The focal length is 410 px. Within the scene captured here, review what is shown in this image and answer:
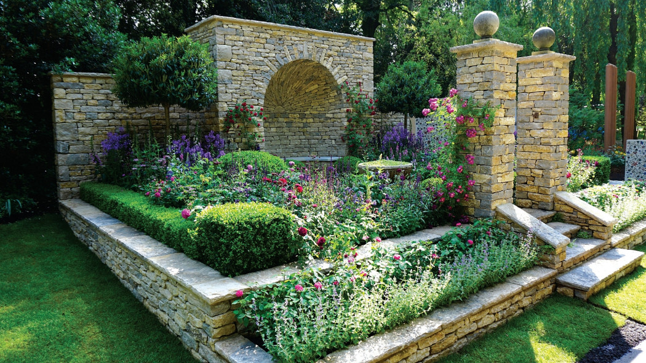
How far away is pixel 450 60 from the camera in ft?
51.4

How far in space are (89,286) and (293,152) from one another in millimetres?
6914

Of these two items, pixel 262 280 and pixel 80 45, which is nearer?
pixel 262 280

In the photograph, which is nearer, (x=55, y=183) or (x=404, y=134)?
(x=55, y=183)

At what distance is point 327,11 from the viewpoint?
14500 millimetres

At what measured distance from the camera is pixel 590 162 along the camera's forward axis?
752cm

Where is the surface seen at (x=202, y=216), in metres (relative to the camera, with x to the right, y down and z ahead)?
(-1.05, 0.30, 3.60)

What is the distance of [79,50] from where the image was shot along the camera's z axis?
7.22 meters

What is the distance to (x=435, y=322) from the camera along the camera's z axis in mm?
3189

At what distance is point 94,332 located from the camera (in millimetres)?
3641

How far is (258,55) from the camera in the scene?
845 centimetres

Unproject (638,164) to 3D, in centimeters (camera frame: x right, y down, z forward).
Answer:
(659, -35, 863)

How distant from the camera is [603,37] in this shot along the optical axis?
11258mm

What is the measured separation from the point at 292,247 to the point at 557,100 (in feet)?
14.1

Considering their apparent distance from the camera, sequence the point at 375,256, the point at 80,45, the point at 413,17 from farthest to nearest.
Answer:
1. the point at 413,17
2. the point at 80,45
3. the point at 375,256

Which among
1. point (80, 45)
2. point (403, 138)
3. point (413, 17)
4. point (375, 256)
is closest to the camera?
point (375, 256)

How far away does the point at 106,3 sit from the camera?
7883 millimetres

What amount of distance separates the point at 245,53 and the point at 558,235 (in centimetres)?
638

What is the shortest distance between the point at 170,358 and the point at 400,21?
15787 mm

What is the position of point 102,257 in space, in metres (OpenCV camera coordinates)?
(-2.75, 0.95, 5.17)

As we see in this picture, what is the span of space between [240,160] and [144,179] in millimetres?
1468

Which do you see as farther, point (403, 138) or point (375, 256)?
point (403, 138)

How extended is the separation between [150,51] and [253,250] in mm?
4616
